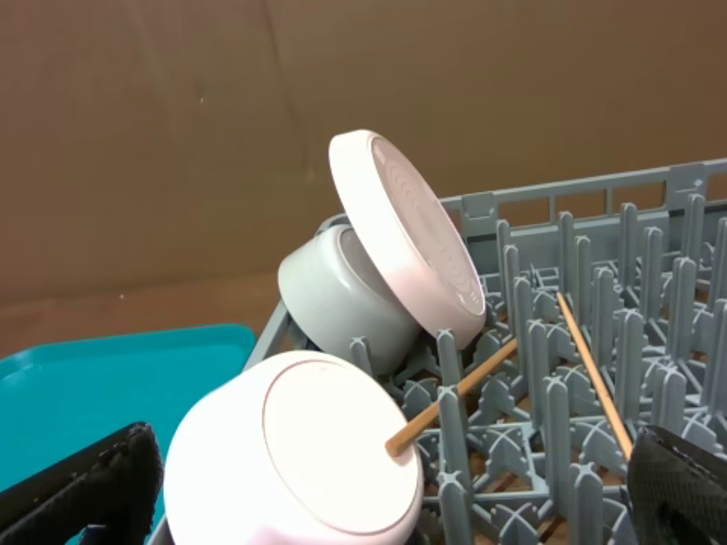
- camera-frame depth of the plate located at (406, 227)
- 30.4 cm
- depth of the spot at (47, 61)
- 58.1 cm
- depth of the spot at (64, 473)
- 7.4 cm
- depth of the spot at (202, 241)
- 66.4 cm
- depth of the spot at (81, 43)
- 56.7 cm
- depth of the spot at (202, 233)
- 65.9 cm
